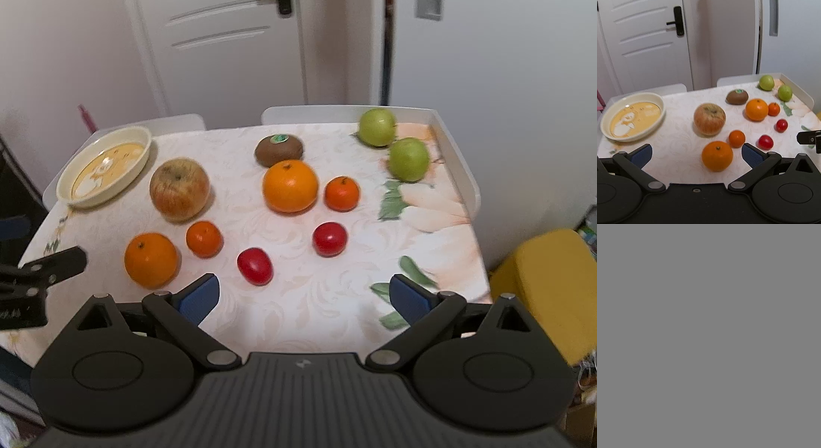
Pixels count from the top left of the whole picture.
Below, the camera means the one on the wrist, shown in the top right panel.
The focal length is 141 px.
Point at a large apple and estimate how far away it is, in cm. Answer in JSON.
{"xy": [709, 119], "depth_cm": 28.0}
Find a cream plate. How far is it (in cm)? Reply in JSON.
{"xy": [605, 122], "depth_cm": 34.2}
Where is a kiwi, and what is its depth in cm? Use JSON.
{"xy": [737, 96], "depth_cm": 37.9}
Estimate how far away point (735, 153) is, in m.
0.273
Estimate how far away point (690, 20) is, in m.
1.002
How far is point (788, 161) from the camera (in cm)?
8.2
